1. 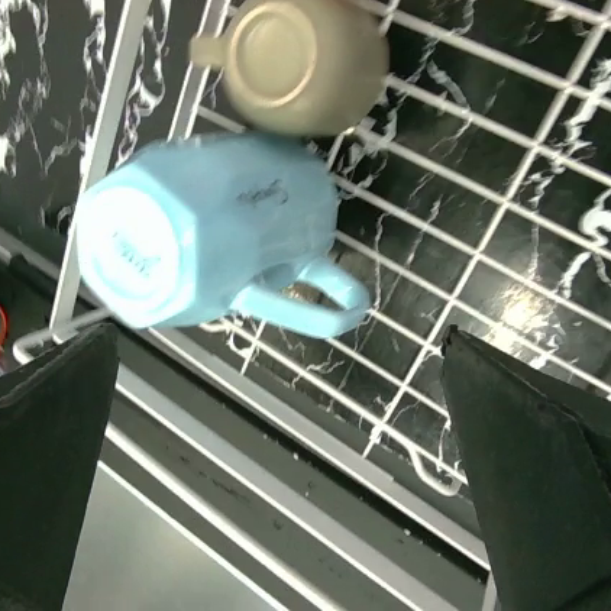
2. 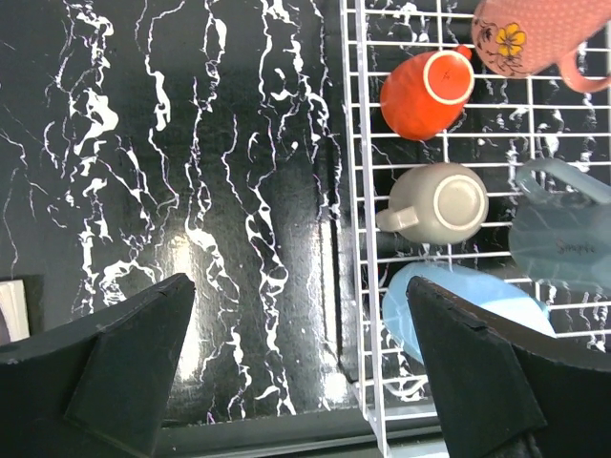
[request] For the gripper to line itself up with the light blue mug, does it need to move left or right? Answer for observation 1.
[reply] left
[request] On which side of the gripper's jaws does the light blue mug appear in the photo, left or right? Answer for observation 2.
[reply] right
